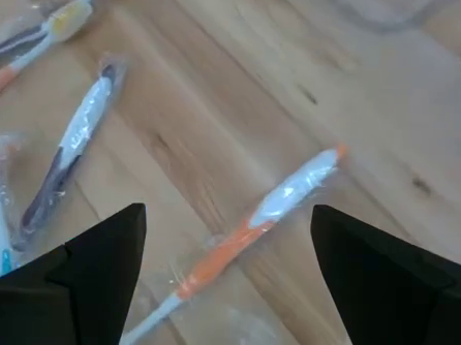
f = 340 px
**Question:** right of the claw: the orange-and-white toothbrush at column 254, row 230? Return a boolean.
**Answer:** true

**Question:** Can you tell how far the orange-and-white toothbrush at column 254, row 230 is from the camera?
**Answer:** 175 millimetres

